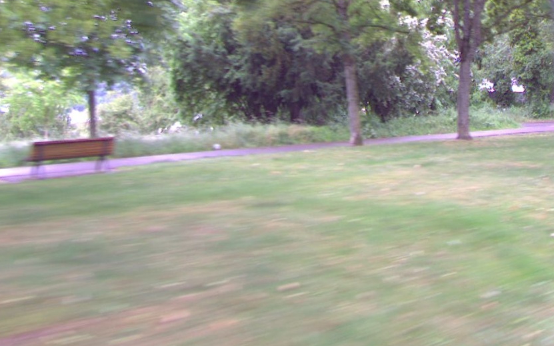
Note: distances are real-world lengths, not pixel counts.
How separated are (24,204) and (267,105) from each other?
2165 cm

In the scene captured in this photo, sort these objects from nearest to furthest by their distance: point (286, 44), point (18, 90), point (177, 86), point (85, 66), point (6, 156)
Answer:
1. point (6, 156)
2. point (85, 66)
3. point (286, 44)
4. point (177, 86)
5. point (18, 90)

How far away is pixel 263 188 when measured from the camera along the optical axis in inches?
338

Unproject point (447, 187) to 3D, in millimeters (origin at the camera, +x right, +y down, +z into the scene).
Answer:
(2207, 183, 8502)

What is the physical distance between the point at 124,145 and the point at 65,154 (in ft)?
16.3

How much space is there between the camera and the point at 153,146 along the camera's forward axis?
20039 mm

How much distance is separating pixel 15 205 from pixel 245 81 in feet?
59.6

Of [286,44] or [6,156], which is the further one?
[286,44]

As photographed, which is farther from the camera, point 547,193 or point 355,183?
point 355,183

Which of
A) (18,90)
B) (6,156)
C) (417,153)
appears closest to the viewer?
(417,153)

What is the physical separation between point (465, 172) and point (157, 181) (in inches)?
187

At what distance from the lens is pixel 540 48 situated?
126ft

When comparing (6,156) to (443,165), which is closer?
(443,165)

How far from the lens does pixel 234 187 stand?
8.72 metres

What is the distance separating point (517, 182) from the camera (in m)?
8.89

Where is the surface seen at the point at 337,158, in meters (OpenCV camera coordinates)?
(1.29, -0.29, 13.95)

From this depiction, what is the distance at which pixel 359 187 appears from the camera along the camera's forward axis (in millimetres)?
8445

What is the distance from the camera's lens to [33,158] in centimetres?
1426

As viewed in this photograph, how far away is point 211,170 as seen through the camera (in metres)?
12.1

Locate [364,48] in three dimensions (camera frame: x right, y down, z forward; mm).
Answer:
(3622, -4941, 26819)

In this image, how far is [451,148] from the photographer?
50.5 ft

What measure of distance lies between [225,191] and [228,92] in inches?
764

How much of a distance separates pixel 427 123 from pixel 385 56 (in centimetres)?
336
